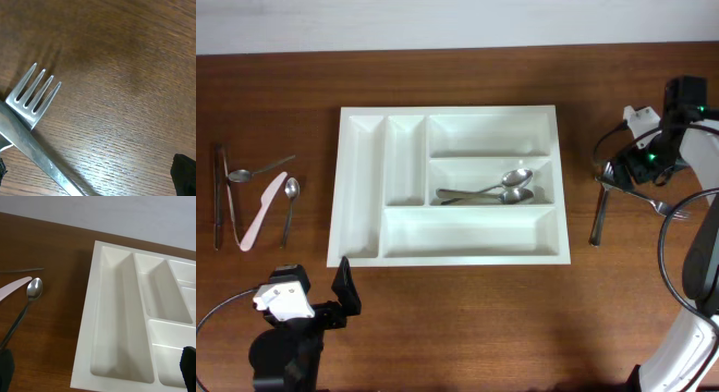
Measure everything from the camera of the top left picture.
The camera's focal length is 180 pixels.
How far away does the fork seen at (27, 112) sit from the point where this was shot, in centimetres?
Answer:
11.9 centimetres.
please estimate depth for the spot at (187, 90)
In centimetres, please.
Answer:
That's 13.6 centimetres.
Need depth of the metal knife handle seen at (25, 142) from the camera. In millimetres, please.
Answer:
122 millimetres, roughly.
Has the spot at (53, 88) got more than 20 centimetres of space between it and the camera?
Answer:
no
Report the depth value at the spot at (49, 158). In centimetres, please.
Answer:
Approximately 13.1 centimetres.
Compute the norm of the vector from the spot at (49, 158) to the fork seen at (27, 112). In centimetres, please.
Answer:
3.9 centimetres or so.
